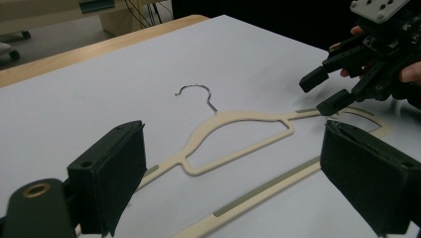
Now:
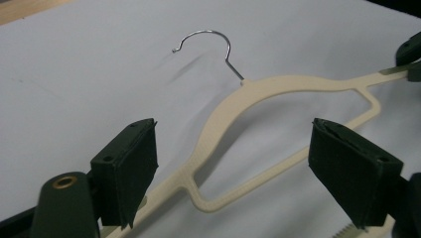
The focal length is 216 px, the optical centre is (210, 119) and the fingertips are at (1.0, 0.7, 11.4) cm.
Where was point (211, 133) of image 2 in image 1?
[196, 137]
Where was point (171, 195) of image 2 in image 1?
[171, 166]
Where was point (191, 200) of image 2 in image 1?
[183, 169]
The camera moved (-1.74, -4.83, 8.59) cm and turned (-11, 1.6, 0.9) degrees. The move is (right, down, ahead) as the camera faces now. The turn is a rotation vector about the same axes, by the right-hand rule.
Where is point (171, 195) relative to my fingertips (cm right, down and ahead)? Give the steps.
Same point in image 1: (171, 166)
Lens distortion: small
Without the rotation = (171, 166) rotated by (11, -1.6, -0.9) degrees = (166, 125)
Shift in y = 125 − 195 = -70 px
Pixels from centre = 125 − 119 = 6 px
Depth = (focal length × move down − pixels from centre × move ahead) ÷ shift = (216 × (-4.83) − 6 × 8.59) ÷ (-70) = (-1043.28 − 51.54) ÷ (-70) = -1094.82 ÷ (-70) = 15.6 cm
Right of the camera = (x − centre x) × depth ÷ focal length = (171 − 210) × 15.6 ÷ 216 = -2.8 cm
Down from the camera = (y − centre y) × depth ÷ focal length = (195 − 119) × 15.6 ÷ 216 = 5.5 cm
Offset = (right, down, depth) − fingertips = (-2.8, 5.5, 15.6) − (1.0, 0.7, 11.4) = (-3.8, 4.8, 4.2) cm
Is that point where the fingertips would close? no
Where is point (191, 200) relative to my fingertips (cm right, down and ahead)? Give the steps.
Same point in image 1: (183, 169)
Lens distortion: small
Without the rotation = (183, 169) rotated by (11, -1.6, -0.9) degrees = (178, 127)
Shift in y = 127 − 200 = -73 px
Pixels from centre = 127 − 119 = 8 px
Depth = (focal length × move down − pixels from centre × move ahead) ÷ shift = (216 × (-4.83) − 8 × 8.59) ÷ (-73) = (-1043.28 − 68.72) ÷ (-73) = -1112 ÷ (-73) = 15.2 cm
Right of the camera = (x − centre x) × depth ÷ focal length = (191 − 210) × 15.2 ÷ 216 = -1.3 cm
Down from the camera = (y − centre y) × depth ÷ focal length = (200 − 119) × 15.2 ÷ 216 = 5.7 cm
Offset = (right, down, depth) − fingertips = (-1.3, 5.7, 15.2) − (1.0, 0.7, 11.4) = (-2.3, 5.0, 3.8) cm
Is that point where the fingertips would close? no
